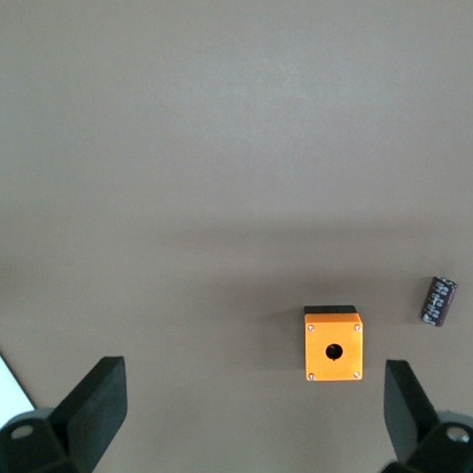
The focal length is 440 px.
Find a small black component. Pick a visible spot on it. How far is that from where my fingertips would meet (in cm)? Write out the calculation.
Where the fingertips would meet: at (259, 370), depth ≈ 16.4 cm
Small black component: at (439, 301), depth ≈ 58.5 cm
Forward = object depth - fingertip depth = 58.5 - 16.4 = 42.1 cm
Right of the fingertips ≈ 21.1 cm
Down from the fingertips ≈ 6.1 cm
Straight-line distance = sqrt(forward^2 + right^2 + down^2) = sqrt(42.1^2 + 21.1^2 + 6.1^2) = 47.5 cm
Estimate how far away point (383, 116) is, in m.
0.576
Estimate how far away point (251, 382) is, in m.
0.625
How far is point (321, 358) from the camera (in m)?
0.558
